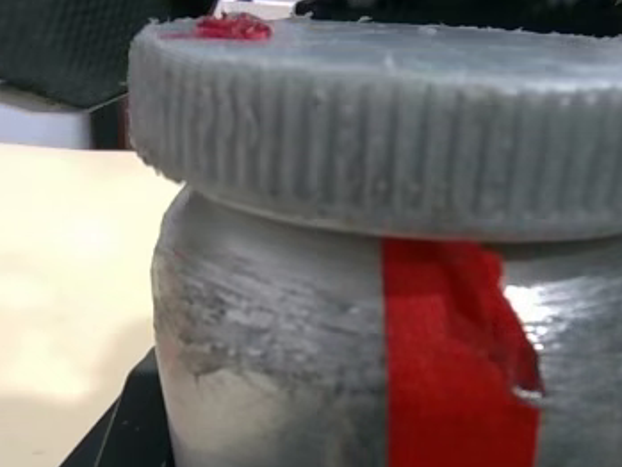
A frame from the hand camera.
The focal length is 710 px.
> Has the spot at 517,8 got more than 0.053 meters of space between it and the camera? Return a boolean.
True
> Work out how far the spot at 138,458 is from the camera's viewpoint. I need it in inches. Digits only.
2.5
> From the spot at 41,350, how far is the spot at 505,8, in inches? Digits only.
12.4
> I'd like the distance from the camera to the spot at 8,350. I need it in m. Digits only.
0.360
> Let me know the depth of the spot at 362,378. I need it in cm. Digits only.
5.4
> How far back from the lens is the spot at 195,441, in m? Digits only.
0.059
